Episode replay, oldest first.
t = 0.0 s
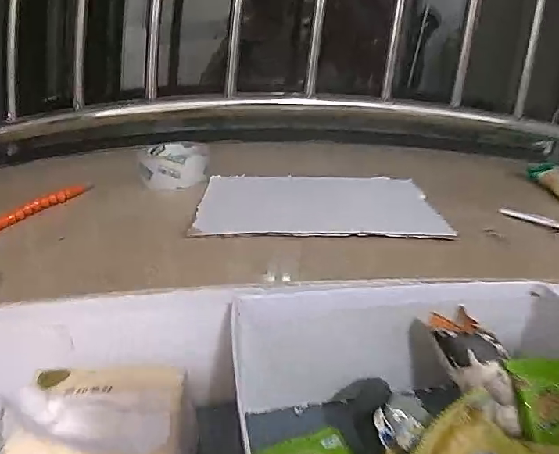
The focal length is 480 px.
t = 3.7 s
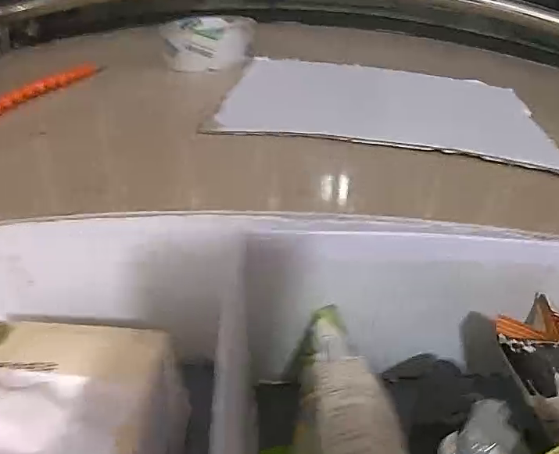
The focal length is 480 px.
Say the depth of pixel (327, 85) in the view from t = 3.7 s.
approx. 420 millimeters

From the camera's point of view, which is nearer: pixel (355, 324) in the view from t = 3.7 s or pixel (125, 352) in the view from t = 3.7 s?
pixel (125, 352) in the view from t = 3.7 s

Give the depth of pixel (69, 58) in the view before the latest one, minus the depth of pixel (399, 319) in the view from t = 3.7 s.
453 millimeters

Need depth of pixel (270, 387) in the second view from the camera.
approx. 290 millimeters

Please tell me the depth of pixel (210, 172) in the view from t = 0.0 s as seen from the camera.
approx. 684 millimeters

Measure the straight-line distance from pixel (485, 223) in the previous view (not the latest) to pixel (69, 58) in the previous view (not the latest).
approx. 680 millimeters

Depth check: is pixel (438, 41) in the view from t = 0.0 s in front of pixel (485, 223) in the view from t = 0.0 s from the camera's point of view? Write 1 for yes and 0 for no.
0

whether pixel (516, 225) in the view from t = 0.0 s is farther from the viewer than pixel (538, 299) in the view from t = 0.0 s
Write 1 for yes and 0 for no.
1

